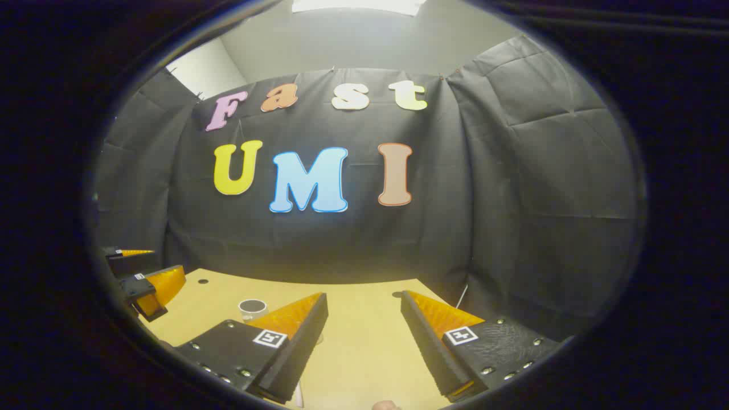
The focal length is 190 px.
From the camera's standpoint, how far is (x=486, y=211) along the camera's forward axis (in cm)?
64.6

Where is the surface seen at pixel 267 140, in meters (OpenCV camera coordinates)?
(-0.466, -0.375, 0.721)

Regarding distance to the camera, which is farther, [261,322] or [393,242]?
[393,242]

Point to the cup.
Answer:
(252, 309)

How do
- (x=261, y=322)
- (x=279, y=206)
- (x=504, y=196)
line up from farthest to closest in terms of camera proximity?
(x=279, y=206), (x=504, y=196), (x=261, y=322)

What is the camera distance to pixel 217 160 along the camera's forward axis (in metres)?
0.672

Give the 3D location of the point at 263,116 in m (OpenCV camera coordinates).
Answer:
(-0.528, -0.549, 0.720)

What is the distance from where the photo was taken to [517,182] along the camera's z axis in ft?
1.697

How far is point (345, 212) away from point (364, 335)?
0.515m

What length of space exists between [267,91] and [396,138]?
815 mm

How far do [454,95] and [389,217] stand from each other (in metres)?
0.857

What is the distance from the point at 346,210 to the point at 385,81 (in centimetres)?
82.9

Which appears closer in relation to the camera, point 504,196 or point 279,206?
point 504,196

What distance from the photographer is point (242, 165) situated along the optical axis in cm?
71.4

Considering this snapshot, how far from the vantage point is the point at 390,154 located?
739mm

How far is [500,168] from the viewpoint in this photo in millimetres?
583

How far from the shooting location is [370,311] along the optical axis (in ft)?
1.661

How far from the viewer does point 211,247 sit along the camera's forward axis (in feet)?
2.125
